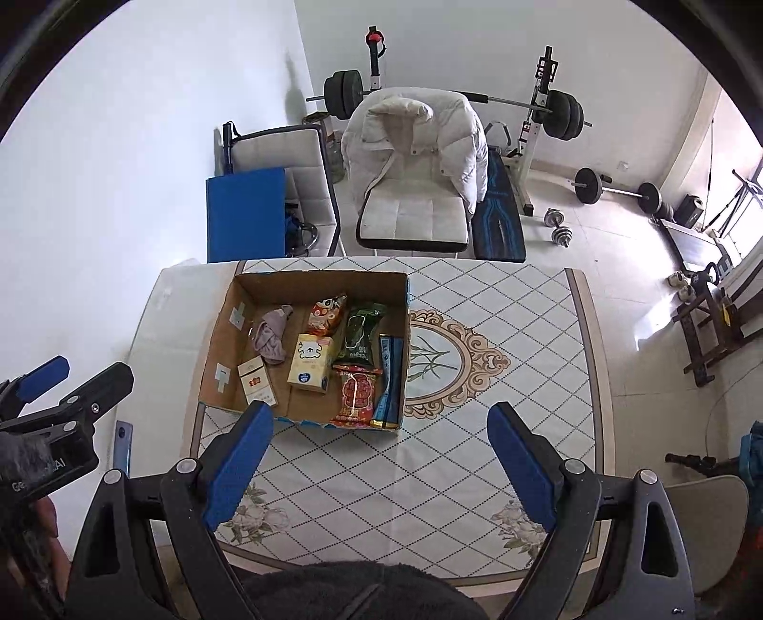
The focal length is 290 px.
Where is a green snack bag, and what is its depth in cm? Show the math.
Position in the image: (356, 352)
Edge pixels: (354, 365), (366, 305)
Size in the image = sqrt((366 - 354)^2 + (365 - 305)^2) = 61 px
True size: about 11.0 cm
Distance from the camera = focal length * true size / size in the image = 290 * 11.0 / 61 = 52.3 cm
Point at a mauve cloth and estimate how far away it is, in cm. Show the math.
Position in the image: (268, 332)
Edge pixels: (267, 362), (275, 309)
Size in the image = sqrt((275 - 267)^2 + (362 - 309)^2) = 54 px
True size: about 10.1 cm
Distance from the camera = focal length * true size / size in the image = 290 * 10.1 / 54 = 54.2 cm
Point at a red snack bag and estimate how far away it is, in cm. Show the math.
Position in the image: (358, 382)
Edge pixels: (354, 425), (357, 366)
Size in the image = sqrt((357 - 354)^2 + (425 - 366)^2) = 59 px
True size: about 9.9 cm
Distance from the camera = focal length * true size / size in the image = 290 * 9.9 / 59 = 48.7 cm
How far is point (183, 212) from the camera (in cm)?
77.1
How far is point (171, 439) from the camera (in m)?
0.484
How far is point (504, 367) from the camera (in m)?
0.511
